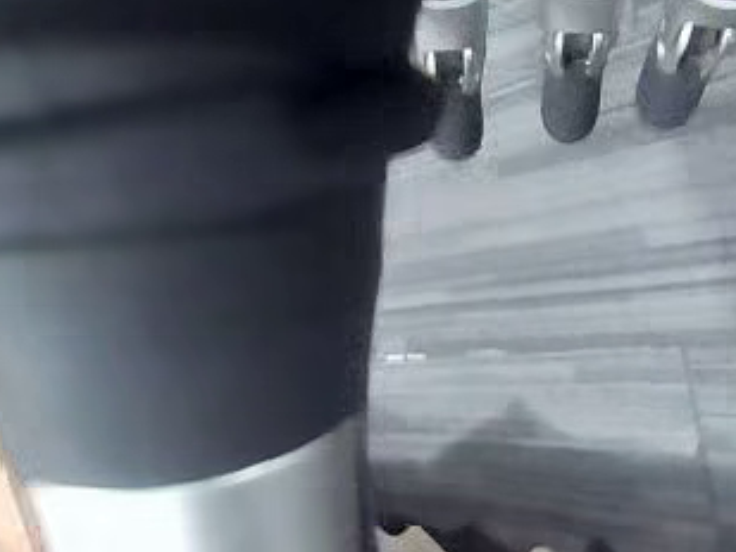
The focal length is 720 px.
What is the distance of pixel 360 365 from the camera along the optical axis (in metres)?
0.076

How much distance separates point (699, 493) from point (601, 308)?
20.2 cm

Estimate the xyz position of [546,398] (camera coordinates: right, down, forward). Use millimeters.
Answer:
(193, 133, 753)

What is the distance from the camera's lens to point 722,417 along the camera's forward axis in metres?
0.603

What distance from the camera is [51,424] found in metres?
0.065

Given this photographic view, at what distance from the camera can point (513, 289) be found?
2.469ft

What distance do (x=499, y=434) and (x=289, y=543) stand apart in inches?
31.03

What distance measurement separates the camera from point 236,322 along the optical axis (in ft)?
0.205

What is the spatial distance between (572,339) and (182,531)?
0.682 meters

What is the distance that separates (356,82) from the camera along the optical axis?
0.198 feet

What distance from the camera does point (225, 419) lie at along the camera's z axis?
2.56 inches

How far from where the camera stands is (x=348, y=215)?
0.213 ft

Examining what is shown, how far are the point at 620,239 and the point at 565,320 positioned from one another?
0.110 meters

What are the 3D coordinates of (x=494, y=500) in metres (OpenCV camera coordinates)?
(0.156, 0.280, 0.861)

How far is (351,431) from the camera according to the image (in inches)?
2.82

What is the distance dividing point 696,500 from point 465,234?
36.4cm

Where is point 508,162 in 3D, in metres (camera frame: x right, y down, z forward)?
(0.141, -0.113, 0.714)

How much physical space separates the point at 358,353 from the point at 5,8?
3.9 cm
